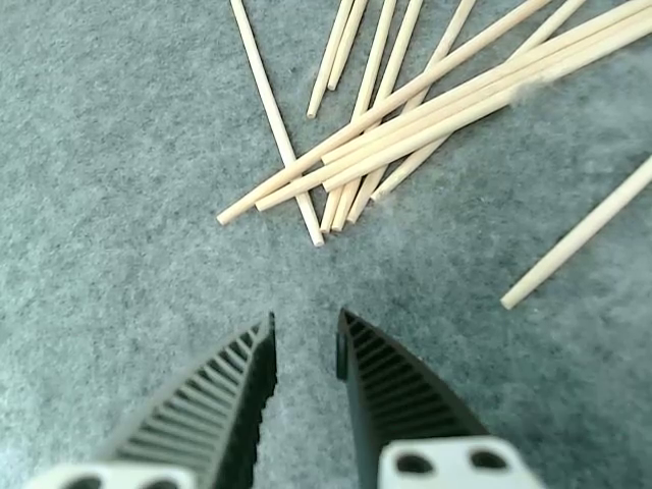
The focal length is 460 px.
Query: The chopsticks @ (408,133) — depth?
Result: 6.1 inches
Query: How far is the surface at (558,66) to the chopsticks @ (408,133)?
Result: 2.0 inches
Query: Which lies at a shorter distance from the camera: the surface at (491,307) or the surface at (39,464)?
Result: The surface at (491,307)
